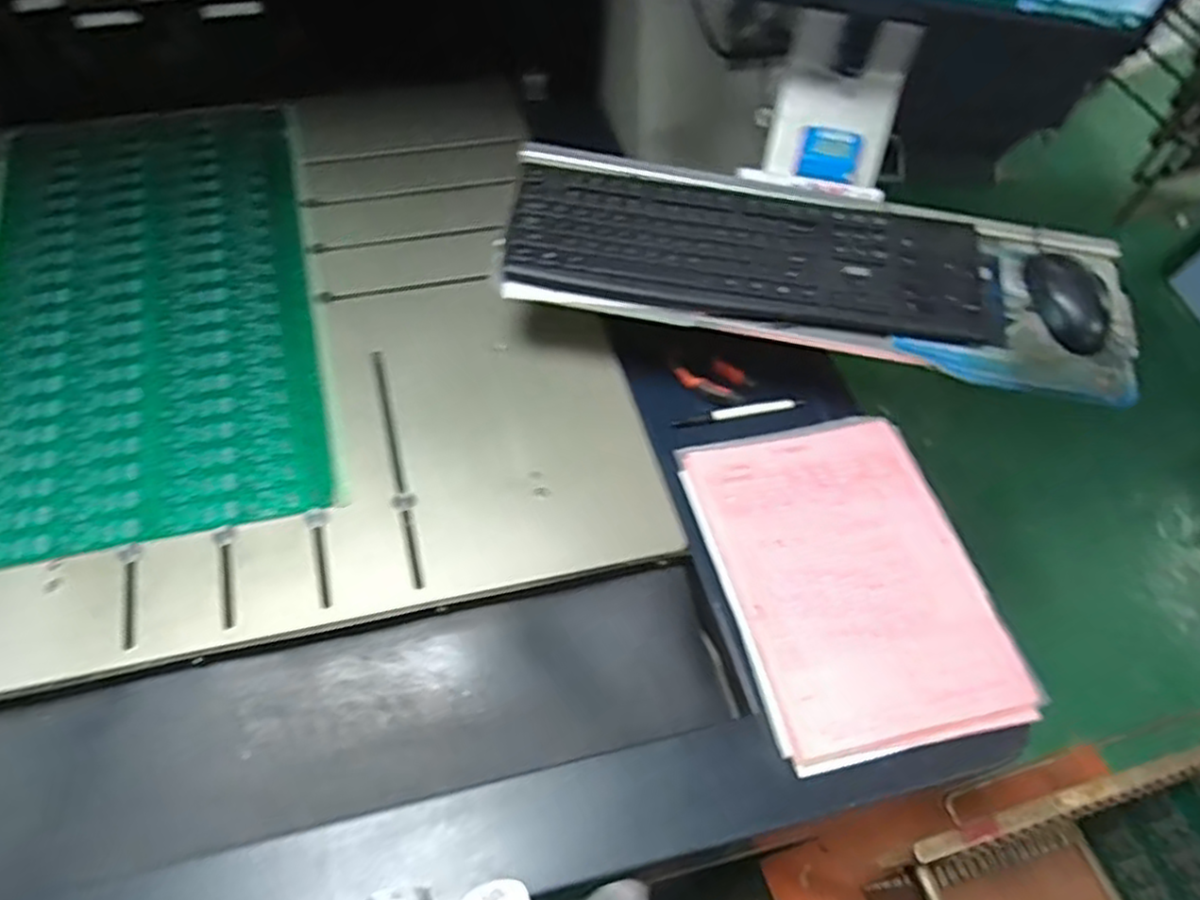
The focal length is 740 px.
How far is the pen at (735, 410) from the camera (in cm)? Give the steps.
Edges: (672, 423), (798, 402)
Physical size parallel to the image plane ≈ 13.1 cm
Size in pixels = sqrt((798 - 672)^2 + (423 - 402)^2) = 128 px
Distance = focal length * physical size / size in pixels = 740 * 13.1 / 128 = 75.7 cm
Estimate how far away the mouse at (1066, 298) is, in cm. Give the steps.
Edges: (1032, 255), (1100, 351)
Physical size parallel to the image plane ≈ 11.2 cm
Size in pixels = sqrt((1100 - 1032)^2 + (351 - 255)^2) = 118 px
Distance = focal length * physical size / size in pixels = 740 * 11.2 / 118 = 70.2 cm
